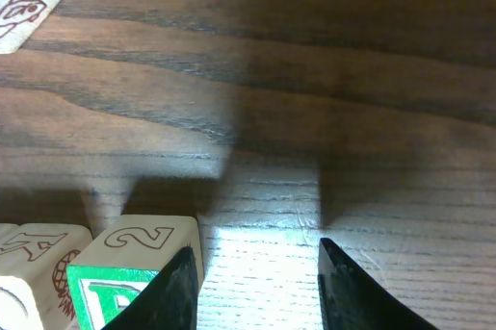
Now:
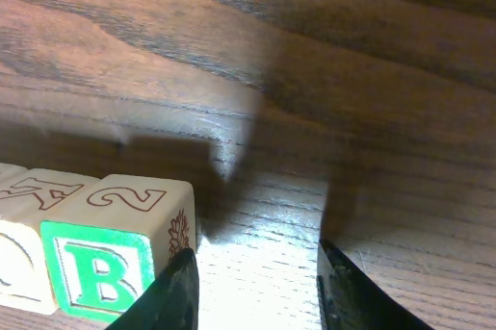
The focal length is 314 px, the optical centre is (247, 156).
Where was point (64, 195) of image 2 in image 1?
[49, 245]
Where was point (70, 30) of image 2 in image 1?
[39, 104]
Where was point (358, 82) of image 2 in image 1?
[281, 114]
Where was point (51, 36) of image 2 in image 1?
[23, 110]
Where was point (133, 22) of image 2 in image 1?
[89, 91]
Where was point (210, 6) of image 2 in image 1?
[149, 69]
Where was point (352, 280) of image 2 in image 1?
on the gripper
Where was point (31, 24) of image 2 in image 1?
[6, 103]
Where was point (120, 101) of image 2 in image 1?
[89, 156]
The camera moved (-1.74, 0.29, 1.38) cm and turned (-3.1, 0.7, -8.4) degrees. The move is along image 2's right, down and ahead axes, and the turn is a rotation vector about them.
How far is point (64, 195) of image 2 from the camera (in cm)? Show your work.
Match in image 1: (49, 245)
Lens distortion: small
Corrected for the turn = (49, 245) rotated by (3.1, -0.7, 8.4) degrees = (36, 198)
Disparity in x = 36 - 64 = -28 px
Pixels from centre = 36 - 247 = -211 px
Depth = (focal length · move right - pixels from centre · move ahead) / disparity = (314 · (-1.74) - (-211) · 1.38) / (-28) = (-546.36 - (-291.18)) / (-28) = -255.18 / (-28) = 9.1 cm
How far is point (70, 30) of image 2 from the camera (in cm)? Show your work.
Match in image 1: (39, 104)
Lens distortion: small
Corrected for the turn = (39, 104) rotated by (3.1, -0.7, 8.4) degrees = (42, 55)
Disparity in x = 42 - 70 = -28 px
Pixels from centre = 42 - 247 = -205 px
Depth = (focal length · move right - pixels from centre · move ahead) / disparity = (314 · (-1.74) - (-205) · 1.38) / (-28) = (-546.36 - (-282.9)) / (-28) = -263.46 / (-28) = 9.4 cm
